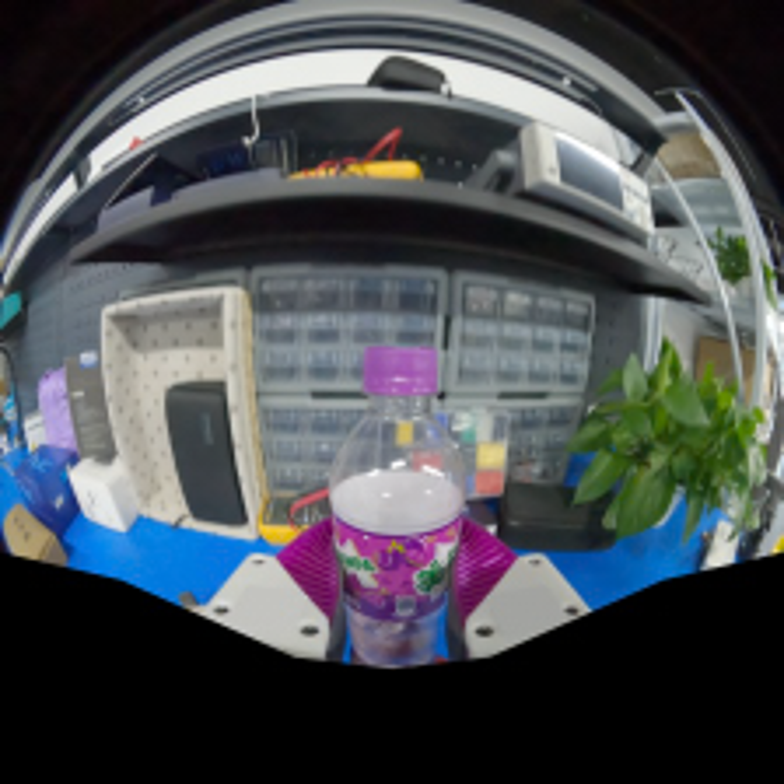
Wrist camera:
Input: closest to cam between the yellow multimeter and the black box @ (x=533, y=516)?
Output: The yellow multimeter
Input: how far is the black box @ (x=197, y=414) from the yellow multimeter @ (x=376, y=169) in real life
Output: 0.363 m
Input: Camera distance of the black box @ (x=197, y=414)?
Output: 0.324 m
